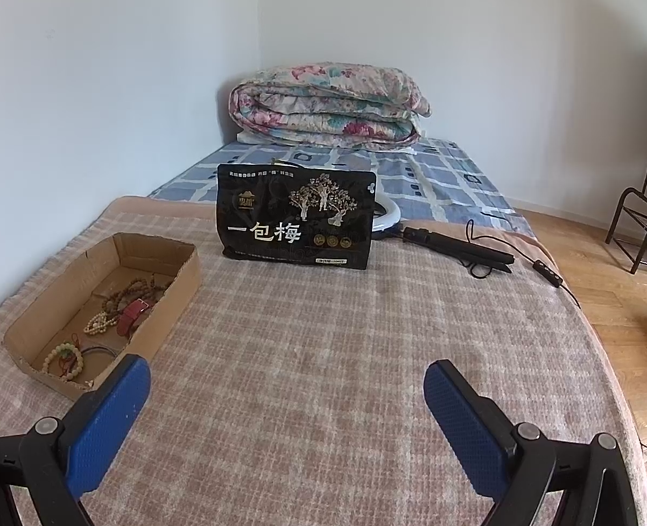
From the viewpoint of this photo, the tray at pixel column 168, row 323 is 0.364 m away.
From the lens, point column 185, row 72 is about 0.852 m away.
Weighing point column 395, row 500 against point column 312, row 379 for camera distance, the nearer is point column 395, row 500.
